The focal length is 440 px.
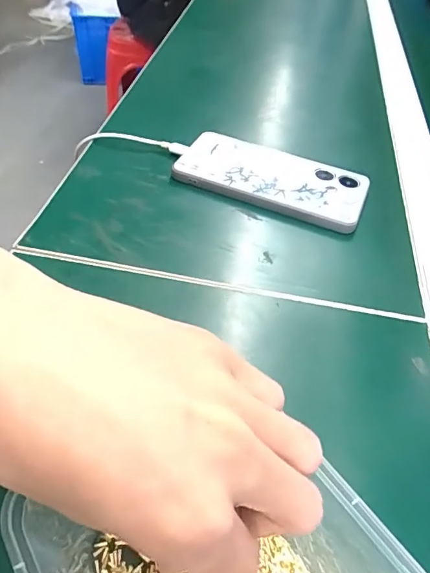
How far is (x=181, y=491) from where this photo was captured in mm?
118

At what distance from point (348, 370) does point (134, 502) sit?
0.758 feet

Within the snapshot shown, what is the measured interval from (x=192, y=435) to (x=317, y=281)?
0.221 m

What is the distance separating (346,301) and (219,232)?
112 mm

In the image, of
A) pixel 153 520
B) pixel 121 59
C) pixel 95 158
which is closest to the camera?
pixel 153 520

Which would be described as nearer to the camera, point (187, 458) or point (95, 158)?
point (187, 458)

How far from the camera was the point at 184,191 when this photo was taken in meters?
0.390

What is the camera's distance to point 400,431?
302 mm

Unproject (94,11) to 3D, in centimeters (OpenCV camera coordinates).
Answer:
(-49.0, -112.3, 177.6)

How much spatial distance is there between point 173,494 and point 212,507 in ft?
0.037

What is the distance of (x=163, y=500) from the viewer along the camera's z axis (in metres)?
0.117

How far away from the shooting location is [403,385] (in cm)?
30.4

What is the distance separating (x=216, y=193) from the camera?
1.259ft

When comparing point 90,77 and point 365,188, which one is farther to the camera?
point 90,77

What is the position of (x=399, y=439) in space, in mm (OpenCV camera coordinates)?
(128, 106, 301)

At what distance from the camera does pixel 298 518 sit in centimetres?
14.9

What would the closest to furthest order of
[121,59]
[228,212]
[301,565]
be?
[301,565]
[228,212]
[121,59]

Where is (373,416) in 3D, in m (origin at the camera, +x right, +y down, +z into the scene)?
(0.113, 0.093, 0.311)

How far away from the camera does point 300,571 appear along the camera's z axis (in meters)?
0.191

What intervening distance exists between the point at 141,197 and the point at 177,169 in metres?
0.047

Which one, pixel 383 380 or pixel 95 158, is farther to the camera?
pixel 95 158

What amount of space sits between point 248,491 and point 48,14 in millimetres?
2525

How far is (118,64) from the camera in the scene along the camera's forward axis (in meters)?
1.378
